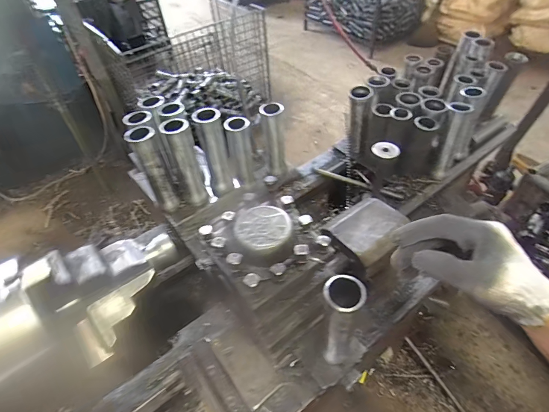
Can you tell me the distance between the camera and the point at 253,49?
214.8 cm

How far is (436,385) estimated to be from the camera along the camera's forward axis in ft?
4.17

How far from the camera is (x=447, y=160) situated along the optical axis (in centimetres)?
81.9

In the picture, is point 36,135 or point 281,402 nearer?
point 281,402

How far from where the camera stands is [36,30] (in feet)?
6.01

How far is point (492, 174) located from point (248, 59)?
62.43 inches

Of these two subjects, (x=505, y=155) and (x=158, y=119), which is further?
(x=505, y=155)

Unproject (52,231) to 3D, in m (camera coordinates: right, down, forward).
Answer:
(-1.283, 0.149, 1.921)

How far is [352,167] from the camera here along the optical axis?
0.92m

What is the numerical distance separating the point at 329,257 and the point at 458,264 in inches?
8.22

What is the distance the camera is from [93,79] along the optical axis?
78.55 inches

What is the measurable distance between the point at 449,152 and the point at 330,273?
46.7 cm

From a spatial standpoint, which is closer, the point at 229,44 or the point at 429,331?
the point at 429,331

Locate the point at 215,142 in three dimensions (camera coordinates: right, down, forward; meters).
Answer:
(-0.120, -0.130, 0.682)

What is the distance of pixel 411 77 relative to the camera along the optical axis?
93.2 centimetres

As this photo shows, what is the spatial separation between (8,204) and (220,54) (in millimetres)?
1742

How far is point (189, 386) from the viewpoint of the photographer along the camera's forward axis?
56.6 cm

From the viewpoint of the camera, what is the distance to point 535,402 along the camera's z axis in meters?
1.22

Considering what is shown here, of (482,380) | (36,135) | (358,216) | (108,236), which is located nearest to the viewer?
(358,216)

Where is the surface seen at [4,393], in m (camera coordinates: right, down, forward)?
(-0.332, 0.231, 0.410)

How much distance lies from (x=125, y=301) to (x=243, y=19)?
6.424ft

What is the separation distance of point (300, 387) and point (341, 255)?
230 millimetres

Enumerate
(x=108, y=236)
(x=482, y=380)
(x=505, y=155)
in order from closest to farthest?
(x=482, y=380) → (x=505, y=155) → (x=108, y=236)
